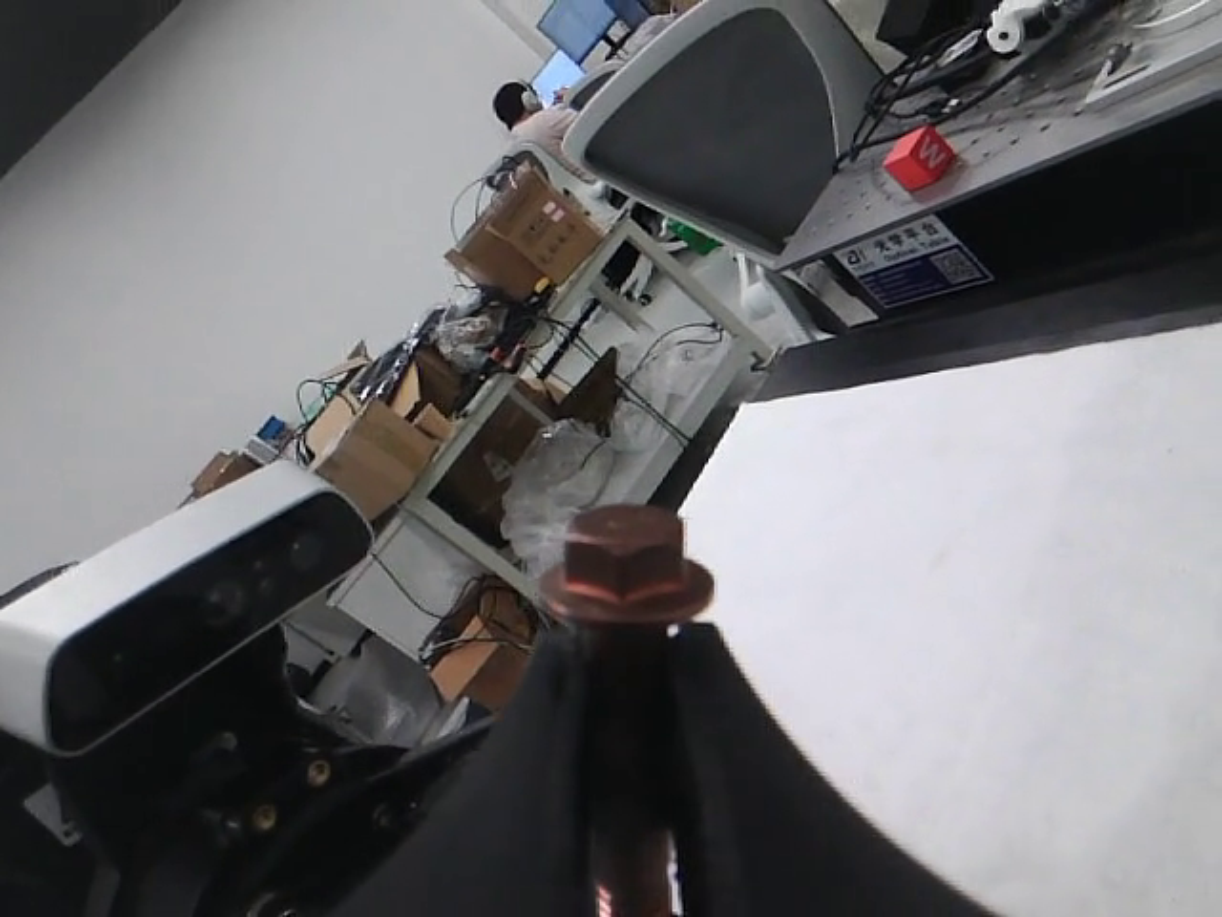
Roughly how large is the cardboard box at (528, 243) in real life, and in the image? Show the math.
Real size ~ 31.1 cm
Opposite edges: (493, 284), (568, 197)
Size in the image = sqrt((568 - 493)**2 + (284 - 197)**2) = 115 px
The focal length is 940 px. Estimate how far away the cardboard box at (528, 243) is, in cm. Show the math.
Distance from the camera = focal length * real size / size in the image = 940 * 31.1 / 115 = 254.2 cm
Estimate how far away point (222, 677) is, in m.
0.24
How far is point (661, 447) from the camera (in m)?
2.53
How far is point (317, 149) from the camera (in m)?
4.04
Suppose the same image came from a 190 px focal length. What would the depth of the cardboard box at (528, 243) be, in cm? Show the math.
Distance from the camera = focal length * real size / size in the image = 190 * 31.1 / 115 = 51.4 cm
